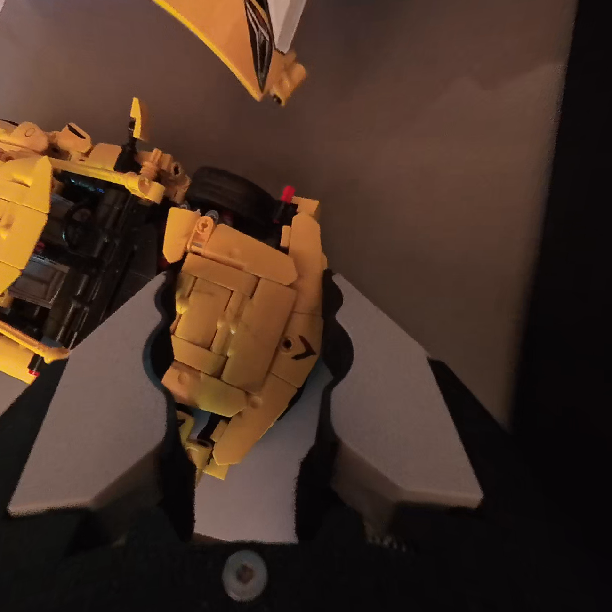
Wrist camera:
For the ribbed black tyre near (233, 195) and the flat grey tabletop near (414, 153), whose distance to the camera is larger?

the flat grey tabletop

What's the distance to the yellow brick-built car near (76, 251) from the camera position? In cm, please. Roughly is fine. Don't use digits.

fifteen centimetres

If you stretched a string from the yellow brick-built car near (76, 251) straight to the curved yellow panel near (218, 6), how long would it be? In cm, please. Roughly is fine. Don't use digits.

eleven centimetres

Between the surface at (29, 476) and the curved yellow panel near (218, 6), what's closest to the camera?

the surface at (29, 476)

Can you tell how far the surface at (76, 381) is from the camera? In cm, please. Roughly is fine. Don't use digits.

eight centimetres

How far is the surface at (501, 520) from where the picture was taken? In cm, please. Roughly is fine. Don't use digits.

six centimetres

I need to know if the surface at (524, 339) is closer than 20 centimetres to the camera.

yes

